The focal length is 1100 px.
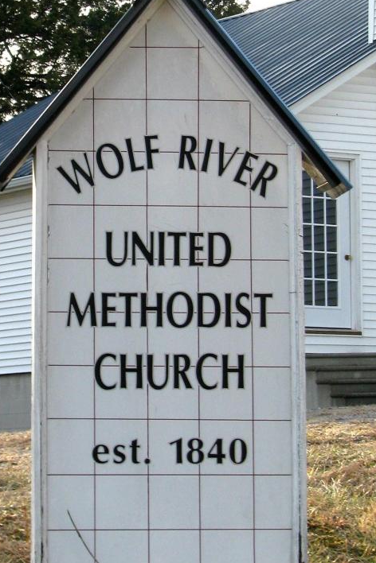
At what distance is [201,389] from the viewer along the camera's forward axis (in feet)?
14.0

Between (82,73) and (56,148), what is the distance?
0.31 m

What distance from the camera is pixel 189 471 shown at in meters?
4.25

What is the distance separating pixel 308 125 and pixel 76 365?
390 inches

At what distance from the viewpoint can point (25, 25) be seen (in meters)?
30.5

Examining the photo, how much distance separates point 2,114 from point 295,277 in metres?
28.7

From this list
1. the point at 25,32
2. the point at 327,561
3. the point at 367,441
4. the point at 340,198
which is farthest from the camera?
the point at 25,32

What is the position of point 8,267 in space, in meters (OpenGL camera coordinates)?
(-2.83, 0.22, -17.38)

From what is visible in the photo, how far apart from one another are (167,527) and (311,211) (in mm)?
9709

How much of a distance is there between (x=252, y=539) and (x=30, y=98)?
28.7m

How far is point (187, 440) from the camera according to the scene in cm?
426

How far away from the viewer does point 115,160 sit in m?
4.32

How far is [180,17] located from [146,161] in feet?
1.94

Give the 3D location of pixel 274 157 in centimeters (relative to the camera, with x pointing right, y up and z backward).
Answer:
(34, 49, -438)

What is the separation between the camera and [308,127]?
1371 centimetres

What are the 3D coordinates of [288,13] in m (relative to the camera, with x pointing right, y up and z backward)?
(1.65, 4.40, -18.08)

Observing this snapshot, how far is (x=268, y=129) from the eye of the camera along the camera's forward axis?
4.38m

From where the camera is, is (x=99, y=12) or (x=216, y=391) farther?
(x=99, y=12)

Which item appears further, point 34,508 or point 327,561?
point 327,561

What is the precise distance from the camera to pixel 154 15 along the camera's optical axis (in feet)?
14.3

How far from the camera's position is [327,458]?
7524mm

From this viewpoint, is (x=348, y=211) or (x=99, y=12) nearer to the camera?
(x=348, y=211)

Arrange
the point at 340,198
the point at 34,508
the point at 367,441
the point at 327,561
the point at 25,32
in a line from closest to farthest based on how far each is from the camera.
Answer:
1. the point at 34,508
2. the point at 327,561
3. the point at 367,441
4. the point at 340,198
5. the point at 25,32
